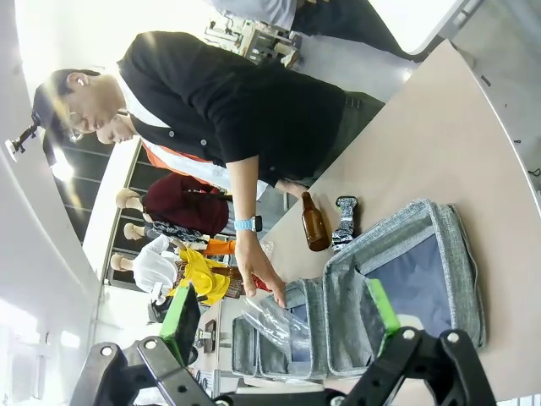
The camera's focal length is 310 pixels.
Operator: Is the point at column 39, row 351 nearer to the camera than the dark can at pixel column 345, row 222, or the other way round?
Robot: the dark can at pixel column 345, row 222
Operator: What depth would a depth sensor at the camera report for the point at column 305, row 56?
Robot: 387 centimeters
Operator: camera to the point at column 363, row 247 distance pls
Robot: 51 centimeters
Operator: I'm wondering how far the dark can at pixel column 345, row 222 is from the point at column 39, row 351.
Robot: 338 centimeters
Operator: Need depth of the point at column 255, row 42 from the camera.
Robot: 437 centimeters
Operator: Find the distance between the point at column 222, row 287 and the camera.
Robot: 258 centimeters
